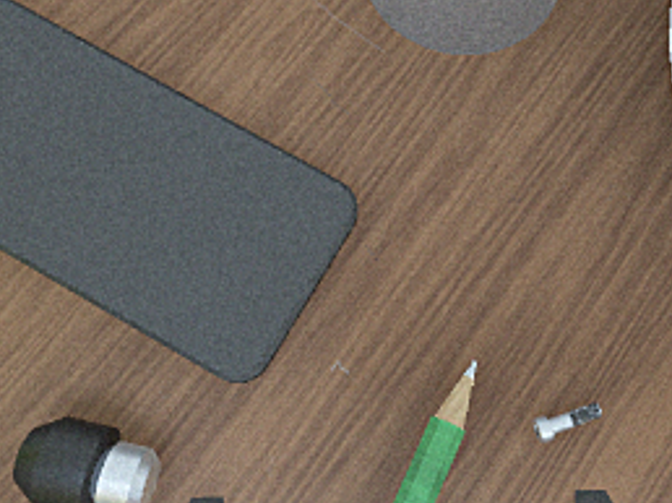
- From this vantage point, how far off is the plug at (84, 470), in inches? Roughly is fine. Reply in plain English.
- Relative to the camera, the plug at (84, 470) sits at a depth of 9 in.
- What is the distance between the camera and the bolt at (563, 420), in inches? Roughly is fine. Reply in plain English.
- In this image, the depth of the bolt at (563, 420) is roughly 10 in.
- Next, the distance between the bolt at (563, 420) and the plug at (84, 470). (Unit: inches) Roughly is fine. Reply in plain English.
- The distance separating the bolt at (563, 420) and the plug at (84, 470) is roughly 5 in.
